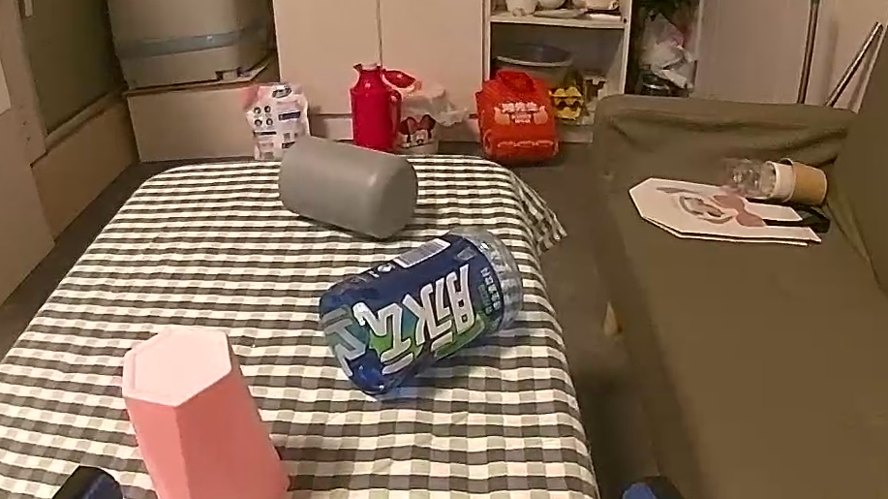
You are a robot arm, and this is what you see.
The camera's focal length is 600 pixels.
the grey cup longest visible dimension: 5 inches
the grey cup width: 3 inches
the grey cup located at x=348, y=198–the blue can located at x=424, y=309 distance: 7 inches
lens-to-blue can distance: 13 inches
the grey sofa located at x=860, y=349/the grey cup farther from lens: The grey sofa
